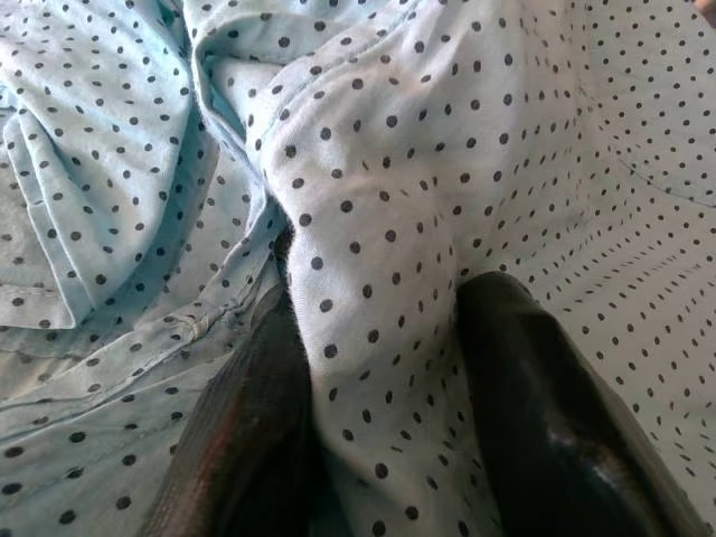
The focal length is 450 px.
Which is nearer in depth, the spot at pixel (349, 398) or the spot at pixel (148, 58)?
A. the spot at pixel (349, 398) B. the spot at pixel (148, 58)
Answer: A. the spot at pixel (349, 398)
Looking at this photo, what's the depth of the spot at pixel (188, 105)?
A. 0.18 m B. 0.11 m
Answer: B. 0.11 m
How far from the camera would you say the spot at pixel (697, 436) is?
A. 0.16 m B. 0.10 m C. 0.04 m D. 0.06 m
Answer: B. 0.10 m
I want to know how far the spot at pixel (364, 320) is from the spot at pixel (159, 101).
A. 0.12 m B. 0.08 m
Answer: B. 0.08 m
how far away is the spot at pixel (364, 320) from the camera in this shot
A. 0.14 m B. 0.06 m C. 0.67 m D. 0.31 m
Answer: B. 0.06 m
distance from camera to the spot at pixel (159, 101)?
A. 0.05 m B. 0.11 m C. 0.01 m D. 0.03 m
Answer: B. 0.11 m
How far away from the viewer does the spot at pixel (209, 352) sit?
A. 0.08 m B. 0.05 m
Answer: A. 0.08 m
